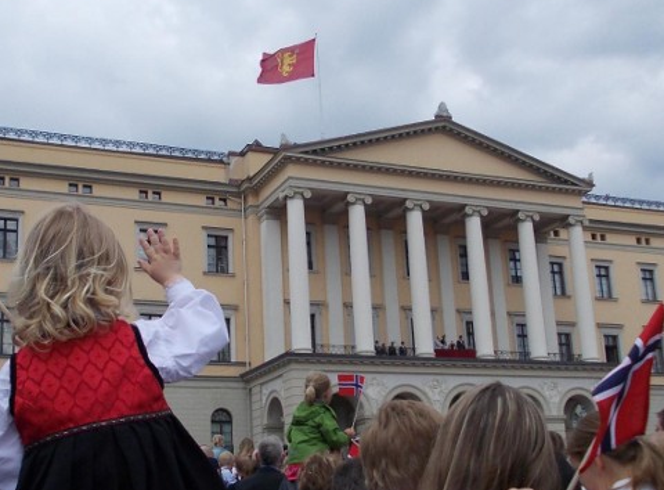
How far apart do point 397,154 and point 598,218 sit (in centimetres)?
1430

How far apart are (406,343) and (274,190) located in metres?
9.06

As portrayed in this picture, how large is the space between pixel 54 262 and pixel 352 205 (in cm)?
3351

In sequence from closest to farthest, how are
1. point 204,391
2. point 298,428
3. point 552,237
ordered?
point 298,428, point 204,391, point 552,237

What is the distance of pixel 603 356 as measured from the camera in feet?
138

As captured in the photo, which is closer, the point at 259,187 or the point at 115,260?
the point at 115,260

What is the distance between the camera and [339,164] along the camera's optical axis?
118ft

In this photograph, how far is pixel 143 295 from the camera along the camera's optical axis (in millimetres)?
35078

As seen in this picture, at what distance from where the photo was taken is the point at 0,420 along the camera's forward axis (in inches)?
98.6

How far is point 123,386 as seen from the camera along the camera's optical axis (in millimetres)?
2452

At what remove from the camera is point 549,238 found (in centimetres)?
4410

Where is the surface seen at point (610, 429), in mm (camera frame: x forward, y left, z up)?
(3940, -1259, -837)

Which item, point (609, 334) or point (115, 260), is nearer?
point (115, 260)

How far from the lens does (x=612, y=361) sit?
4317 centimetres

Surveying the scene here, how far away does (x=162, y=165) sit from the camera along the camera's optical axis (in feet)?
121

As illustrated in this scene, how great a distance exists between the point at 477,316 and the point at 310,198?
872 cm

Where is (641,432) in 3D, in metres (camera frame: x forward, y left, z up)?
(4.08, -1.44, -0.88)

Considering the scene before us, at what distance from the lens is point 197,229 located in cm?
3683

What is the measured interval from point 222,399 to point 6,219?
1121 centimetres

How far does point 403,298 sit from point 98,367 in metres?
36.9

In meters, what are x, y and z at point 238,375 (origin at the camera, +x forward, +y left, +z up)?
(35.57, 3.88, -5.42)

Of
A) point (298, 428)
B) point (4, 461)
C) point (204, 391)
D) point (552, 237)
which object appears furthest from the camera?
point (552, 237)

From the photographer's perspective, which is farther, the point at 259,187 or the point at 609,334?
the point at 609,334
